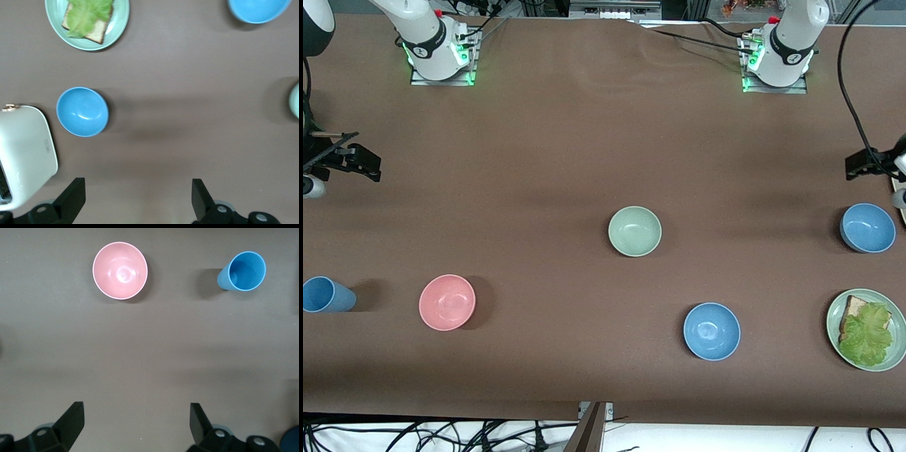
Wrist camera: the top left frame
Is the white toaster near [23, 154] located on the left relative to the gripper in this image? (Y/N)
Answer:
Y
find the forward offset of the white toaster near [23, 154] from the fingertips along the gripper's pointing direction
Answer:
25.2 cm
